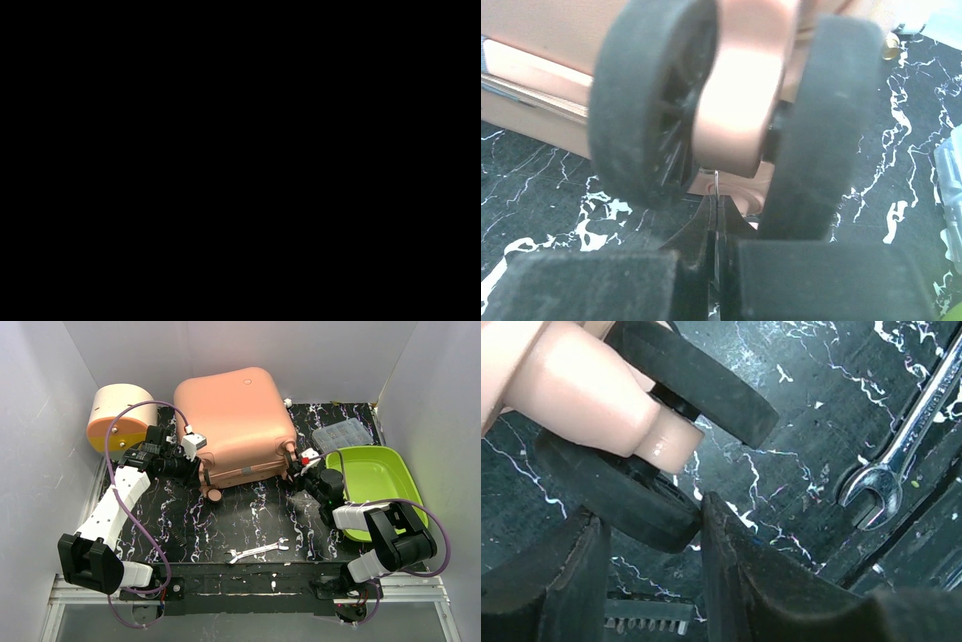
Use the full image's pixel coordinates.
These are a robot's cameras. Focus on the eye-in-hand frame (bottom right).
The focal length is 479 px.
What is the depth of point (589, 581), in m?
0.10
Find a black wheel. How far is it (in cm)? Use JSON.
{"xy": [620, 493], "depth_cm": 11.6}
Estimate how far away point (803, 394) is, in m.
0.34
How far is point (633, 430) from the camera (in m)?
0.11
